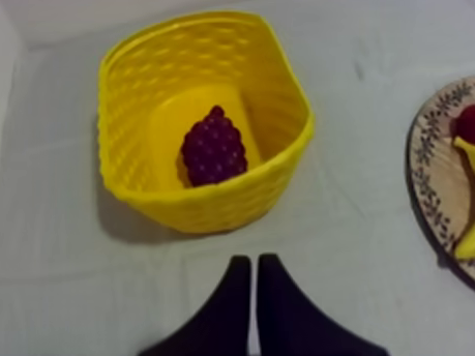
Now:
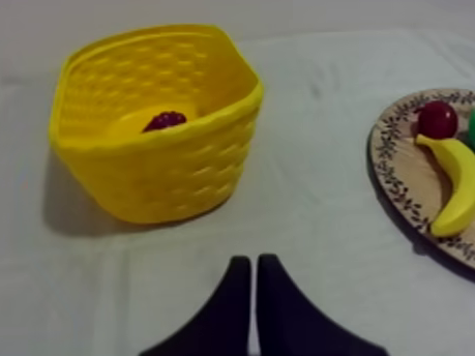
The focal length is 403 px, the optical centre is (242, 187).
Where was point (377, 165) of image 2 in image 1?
[414, 171]
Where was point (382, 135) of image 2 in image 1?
[422, 134]
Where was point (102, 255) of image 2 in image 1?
[162, 262]
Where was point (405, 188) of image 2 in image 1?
[437, 200]
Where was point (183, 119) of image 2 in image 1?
[230, 126]
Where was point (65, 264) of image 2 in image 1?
[128, 272]
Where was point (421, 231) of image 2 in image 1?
[447, 249]
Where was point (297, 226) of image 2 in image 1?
[337, 235]
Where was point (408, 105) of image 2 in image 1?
[449, 96]
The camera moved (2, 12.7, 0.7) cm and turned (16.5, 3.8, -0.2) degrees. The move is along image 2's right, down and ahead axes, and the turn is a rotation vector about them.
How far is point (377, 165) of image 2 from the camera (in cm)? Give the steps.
Match in image 1: (414, 171)
Lens distortion: too large to triangulate
Depth by eye: about 40.7 cm
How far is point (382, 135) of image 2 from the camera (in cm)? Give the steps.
Match in image 1: (422, 134)
Lens distortion: too large to triangulate
Depth by eye: about 44.6 cm
